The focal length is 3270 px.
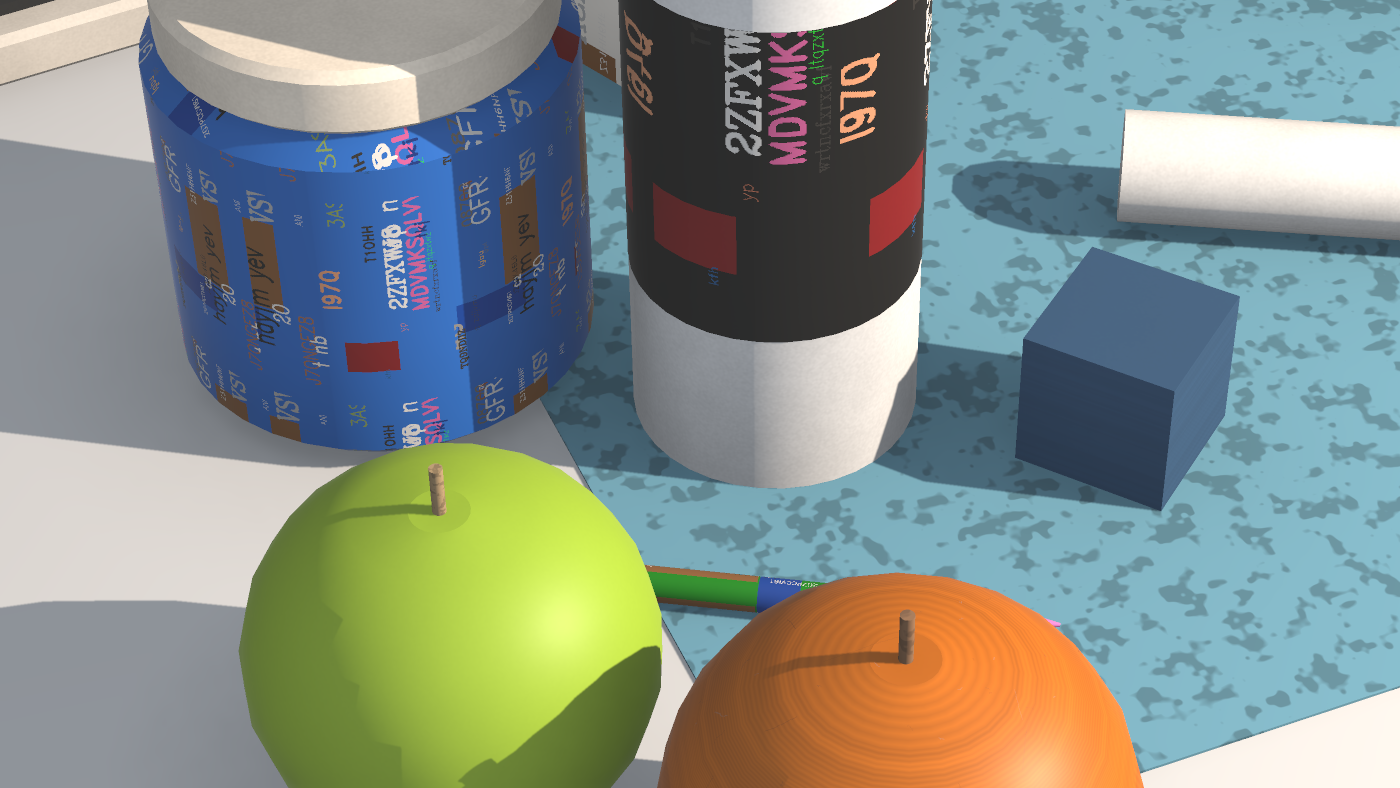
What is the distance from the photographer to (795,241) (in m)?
0.63

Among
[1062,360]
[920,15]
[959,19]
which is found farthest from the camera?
[959,19]

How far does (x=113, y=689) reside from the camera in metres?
0.63

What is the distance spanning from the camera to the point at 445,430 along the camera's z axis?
67.4 centimetres

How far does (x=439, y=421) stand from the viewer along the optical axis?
2.204ft

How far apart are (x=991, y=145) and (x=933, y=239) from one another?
3.7 centimetres

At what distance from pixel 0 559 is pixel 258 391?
6.2cm

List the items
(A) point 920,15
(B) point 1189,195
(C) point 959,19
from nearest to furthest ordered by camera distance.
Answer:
(A) point 920,15, (B) point 1189,195, (C) point 959,19

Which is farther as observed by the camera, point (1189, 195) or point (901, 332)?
point (1189, 195)

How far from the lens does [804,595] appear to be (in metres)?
0.56

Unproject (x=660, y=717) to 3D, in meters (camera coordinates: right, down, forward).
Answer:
(-0.008, 0.062, 0.627)

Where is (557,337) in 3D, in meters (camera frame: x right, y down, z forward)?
(-0.030, -0.012, 0.682)

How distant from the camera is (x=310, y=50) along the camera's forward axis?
0.62 meters

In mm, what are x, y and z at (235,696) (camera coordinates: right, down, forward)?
(-90, 59, 633)

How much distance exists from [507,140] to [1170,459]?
14.8 cm

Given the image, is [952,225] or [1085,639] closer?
[1085,639]

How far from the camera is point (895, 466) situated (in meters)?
0.68

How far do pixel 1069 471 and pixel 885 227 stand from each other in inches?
2.83

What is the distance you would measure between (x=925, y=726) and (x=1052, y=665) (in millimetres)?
29

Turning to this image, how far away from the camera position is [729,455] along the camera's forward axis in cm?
66.9

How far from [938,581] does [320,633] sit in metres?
0.11

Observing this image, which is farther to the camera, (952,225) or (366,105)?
(952,225)

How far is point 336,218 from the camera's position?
633 millimetres
